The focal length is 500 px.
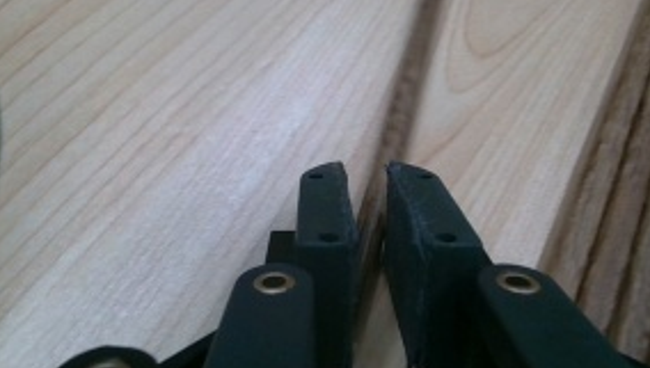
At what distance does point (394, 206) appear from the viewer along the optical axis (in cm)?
9.1

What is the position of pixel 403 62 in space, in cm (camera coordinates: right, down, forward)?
(2.2, -3.4, 13.9)

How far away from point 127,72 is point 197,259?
0.06m

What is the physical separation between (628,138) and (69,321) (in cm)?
13.9

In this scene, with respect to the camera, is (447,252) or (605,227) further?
(605,227)

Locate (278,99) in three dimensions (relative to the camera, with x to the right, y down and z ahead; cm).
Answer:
(-1.2, -2.2, 13.1)

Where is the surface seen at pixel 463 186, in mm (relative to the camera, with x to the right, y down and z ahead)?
(33, 1, 121)

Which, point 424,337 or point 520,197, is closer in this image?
point 424,337

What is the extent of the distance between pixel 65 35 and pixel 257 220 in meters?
0.08

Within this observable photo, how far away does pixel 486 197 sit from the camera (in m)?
0.12

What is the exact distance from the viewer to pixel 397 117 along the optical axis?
0.13 meters

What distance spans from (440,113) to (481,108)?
0.037ft

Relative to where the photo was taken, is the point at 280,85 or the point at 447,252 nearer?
the point at 447,252

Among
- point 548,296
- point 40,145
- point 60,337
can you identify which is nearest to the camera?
point 548,296

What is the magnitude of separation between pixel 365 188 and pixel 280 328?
5.8 cm

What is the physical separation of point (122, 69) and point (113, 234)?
0.05 metres

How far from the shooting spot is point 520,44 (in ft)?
0.47

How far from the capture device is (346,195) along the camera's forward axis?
88 mm

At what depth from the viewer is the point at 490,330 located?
6.4cm

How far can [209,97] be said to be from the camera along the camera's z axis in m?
0.13

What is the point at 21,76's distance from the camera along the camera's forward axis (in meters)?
0.13

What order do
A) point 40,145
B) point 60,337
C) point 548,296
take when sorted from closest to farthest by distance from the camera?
1. point 548,296
2. point 60,337
3. point 40,145

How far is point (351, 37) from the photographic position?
0.467 feet
